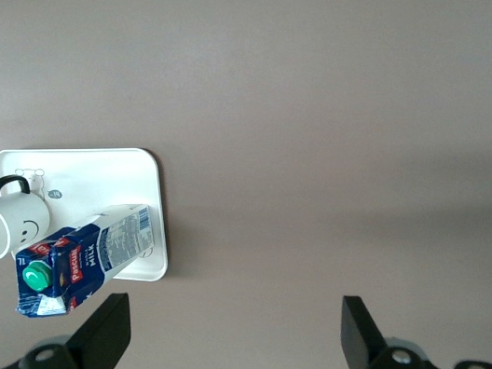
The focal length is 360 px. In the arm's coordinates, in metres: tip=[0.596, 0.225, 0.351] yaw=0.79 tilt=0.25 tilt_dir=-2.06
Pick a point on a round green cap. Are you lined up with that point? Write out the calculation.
Round green cap: at (38, 272)
Spot straight below the gripper: (312, 170)
Gap right in the image ≈ -0.278 m
Gap up in the image ≈ -0.087 m
Image right, in the arm's axes = (cos(yaw), sin(yaw)) = (cos(0.79), sin(0.79)) = (0.704, 0.710)
Image up, in the arm's axes = (-sin(yaw), cos(yaw)) = (-0.710, 0.704)
Move = gap right × image right + gap up × image up = -0.278 × (0.704, 0.710) + (-0.087) × (-0.710, 0.704) = (-0.134, -0.259) m
New position = tip + move = (0.596, 0.225) + (-0.134, -0.259) = (0.462, -0.034) m
Length of the move = √((-0.134)² + (-0.259)²) = 0.292 m
Lined up (within 0.02 m)? 0.292 ≥ 0.02, so no
